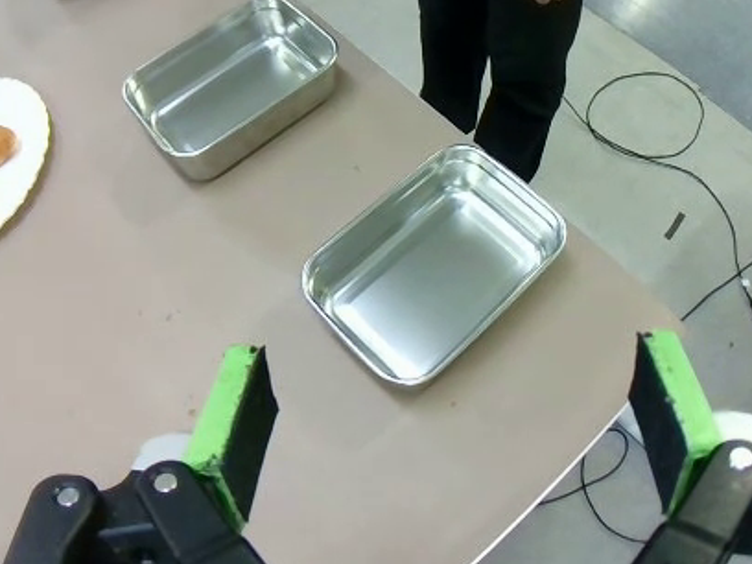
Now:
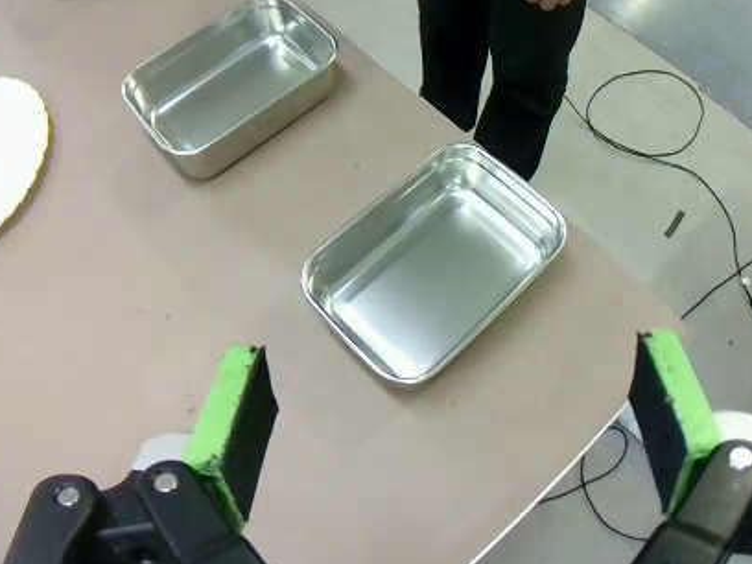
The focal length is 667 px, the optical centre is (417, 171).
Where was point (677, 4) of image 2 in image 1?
[677, 6]
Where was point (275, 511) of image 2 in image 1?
[275, 512]
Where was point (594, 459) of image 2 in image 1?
[594, 461]
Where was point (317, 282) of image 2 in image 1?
[318, 284]
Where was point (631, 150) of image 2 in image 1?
[630, 152]
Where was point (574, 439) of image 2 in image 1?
[573, 441]
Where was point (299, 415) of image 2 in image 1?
[300, 416]
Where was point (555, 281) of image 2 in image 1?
[555, 282]
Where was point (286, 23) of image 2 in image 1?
[287, 25]
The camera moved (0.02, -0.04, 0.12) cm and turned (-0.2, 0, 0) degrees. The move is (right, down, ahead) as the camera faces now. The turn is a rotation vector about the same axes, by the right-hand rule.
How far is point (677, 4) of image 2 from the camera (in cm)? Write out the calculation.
Match in image 1: (677, 6)
Lens distortion: too large to triangulate
Estimated depth: about 198.7 cm
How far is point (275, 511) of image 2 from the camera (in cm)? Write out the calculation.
Match in image 1: (275, 512)
Lens distortion: too large to triangulate
Estimated depth: about 42.9 cm
